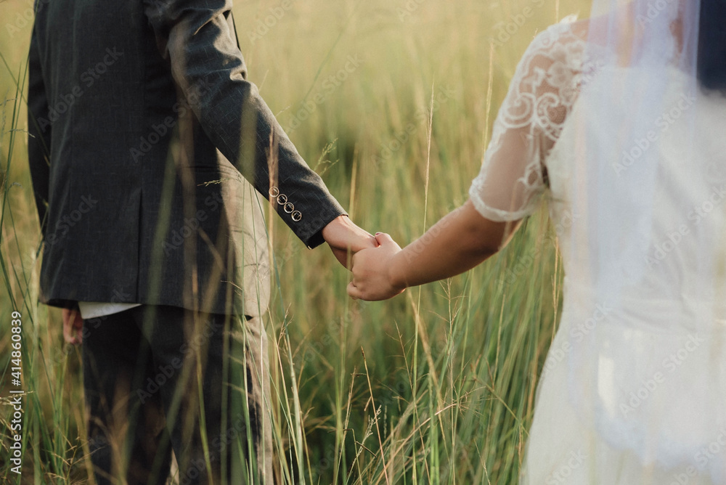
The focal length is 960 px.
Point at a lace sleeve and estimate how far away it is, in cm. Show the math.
Location: (528, 126)
Edges: (494, 219), (568, 23)
Apparent size = sqrt((568 - 494)^2 + (219 - 23)^2) = 210 px
Actual size: about 33.0 cm
Distance = focal length * actual size / apparent size = 960 * 33.0 / 210 = 150.9 cm
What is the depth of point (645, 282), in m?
1.491
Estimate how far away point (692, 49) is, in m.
1.451
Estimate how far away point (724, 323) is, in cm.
148.4
